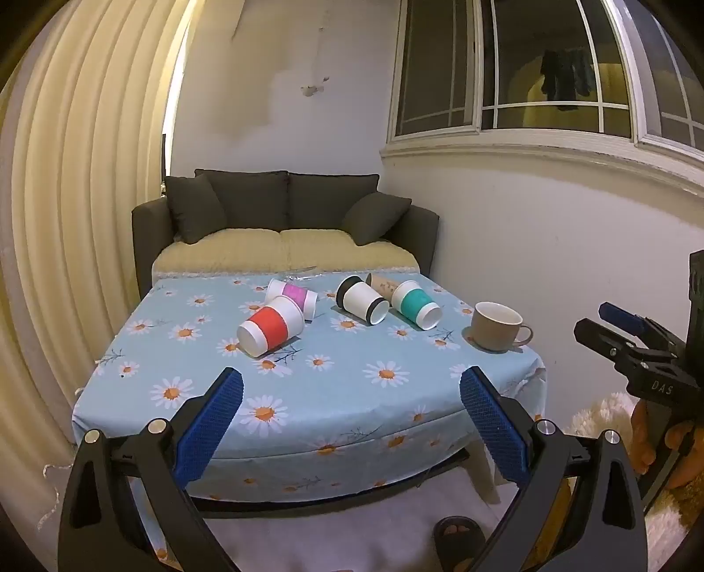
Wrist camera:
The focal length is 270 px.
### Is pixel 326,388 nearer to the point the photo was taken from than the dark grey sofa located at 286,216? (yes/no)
Yes.

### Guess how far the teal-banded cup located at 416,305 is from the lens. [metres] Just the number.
0.524

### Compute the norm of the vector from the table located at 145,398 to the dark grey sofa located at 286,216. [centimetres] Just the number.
136.2

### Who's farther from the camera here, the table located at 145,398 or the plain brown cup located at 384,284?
plain brown cup

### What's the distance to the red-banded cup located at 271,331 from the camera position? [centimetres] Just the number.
38.8

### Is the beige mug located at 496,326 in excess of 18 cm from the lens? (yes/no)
Yes.

